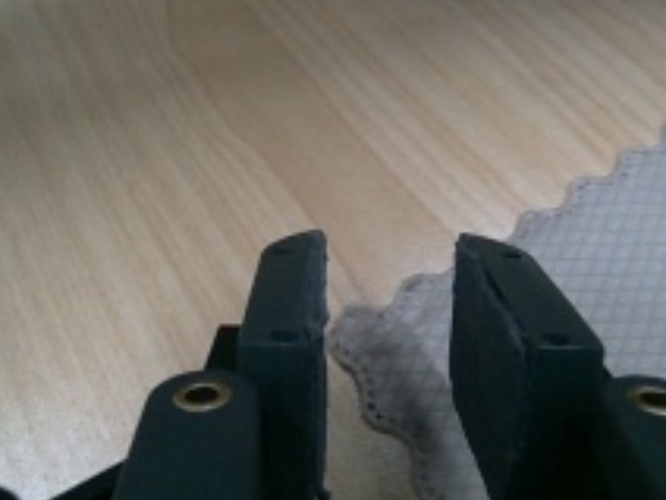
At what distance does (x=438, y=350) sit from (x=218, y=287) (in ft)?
0.138

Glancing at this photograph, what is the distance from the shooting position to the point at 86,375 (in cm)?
11.9

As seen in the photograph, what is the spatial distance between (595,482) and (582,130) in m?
0.095

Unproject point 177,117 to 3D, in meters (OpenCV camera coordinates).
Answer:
(-0.035, -0.029, 0.154)

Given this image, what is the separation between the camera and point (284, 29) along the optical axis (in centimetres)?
17.0

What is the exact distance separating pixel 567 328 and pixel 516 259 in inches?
0.70

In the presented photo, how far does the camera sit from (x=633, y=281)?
12.5cm

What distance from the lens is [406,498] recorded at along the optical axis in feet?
0.342

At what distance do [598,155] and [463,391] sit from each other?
0.068 meters

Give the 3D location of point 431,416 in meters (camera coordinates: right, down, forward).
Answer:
(0.016, 0.027, 0.112)

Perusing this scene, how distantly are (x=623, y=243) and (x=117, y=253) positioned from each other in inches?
3.82

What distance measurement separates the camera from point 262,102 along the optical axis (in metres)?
0.156

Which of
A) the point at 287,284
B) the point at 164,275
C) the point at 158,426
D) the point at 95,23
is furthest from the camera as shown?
the point at 95,23

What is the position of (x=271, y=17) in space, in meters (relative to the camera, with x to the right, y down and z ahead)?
(-0.015, -0.058, 0.172)

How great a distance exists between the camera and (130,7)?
177 mm

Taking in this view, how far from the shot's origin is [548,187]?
13.8 cm

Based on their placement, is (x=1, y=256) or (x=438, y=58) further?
(x=438, y=58)

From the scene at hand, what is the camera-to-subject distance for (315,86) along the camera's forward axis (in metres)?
0.158

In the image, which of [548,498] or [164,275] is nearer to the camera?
[548,498]

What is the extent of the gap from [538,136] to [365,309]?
5.6cm

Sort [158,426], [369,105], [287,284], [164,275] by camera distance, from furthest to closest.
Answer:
[369,105], [164,275], [287,284], [158,426]

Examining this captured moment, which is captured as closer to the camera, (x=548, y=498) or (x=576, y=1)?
(x=548, y=498)

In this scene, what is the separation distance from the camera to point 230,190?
0.464 feet
